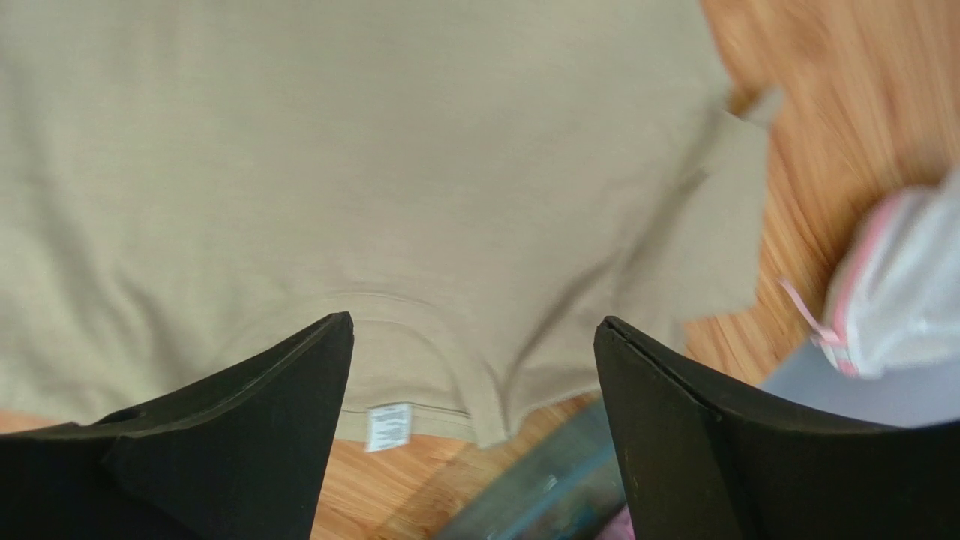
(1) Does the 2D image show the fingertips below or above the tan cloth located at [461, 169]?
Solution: below
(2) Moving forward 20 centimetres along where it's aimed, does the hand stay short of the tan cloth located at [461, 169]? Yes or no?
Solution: no
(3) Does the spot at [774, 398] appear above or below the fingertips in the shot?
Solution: below
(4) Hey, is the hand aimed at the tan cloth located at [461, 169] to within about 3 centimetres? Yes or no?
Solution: no
